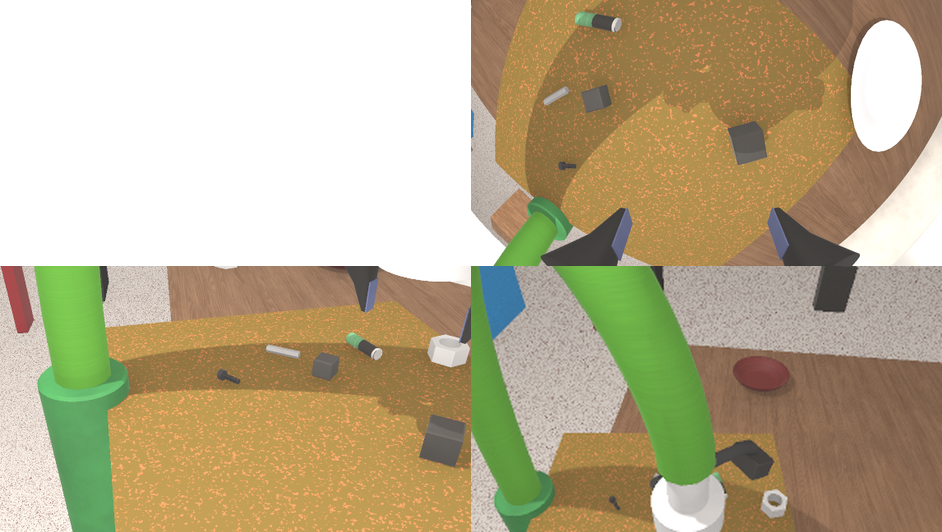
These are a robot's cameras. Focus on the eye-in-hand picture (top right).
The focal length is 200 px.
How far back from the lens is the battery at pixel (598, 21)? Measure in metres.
approximately 0.145 m
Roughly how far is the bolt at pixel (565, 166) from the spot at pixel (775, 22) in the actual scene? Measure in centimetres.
approximately 29.4 cm
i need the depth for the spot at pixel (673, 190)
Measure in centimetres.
approximately 22.8 cm
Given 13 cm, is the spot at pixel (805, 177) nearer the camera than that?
no
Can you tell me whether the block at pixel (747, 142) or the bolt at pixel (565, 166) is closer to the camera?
the block
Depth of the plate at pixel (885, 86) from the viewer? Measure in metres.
approximately 0.184 m
